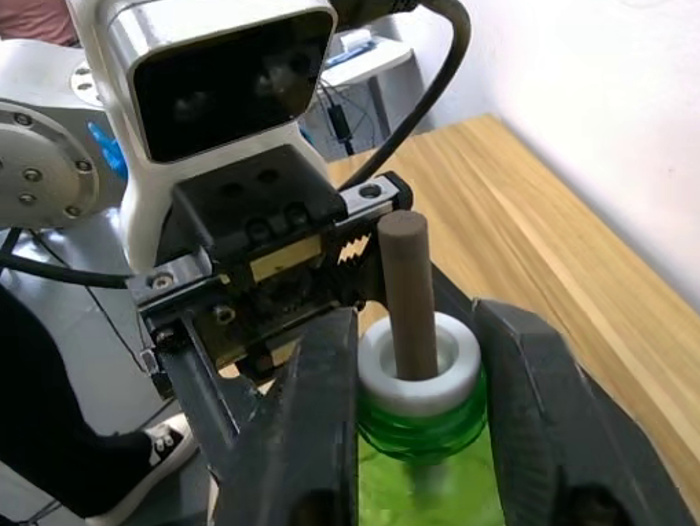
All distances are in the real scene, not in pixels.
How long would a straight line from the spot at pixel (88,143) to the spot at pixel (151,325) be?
95 millimetres

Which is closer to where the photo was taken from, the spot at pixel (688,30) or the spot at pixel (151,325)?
the spot at pixel (151,325)

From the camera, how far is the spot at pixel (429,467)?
89 millimetres

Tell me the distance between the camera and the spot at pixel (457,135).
590 millimetres

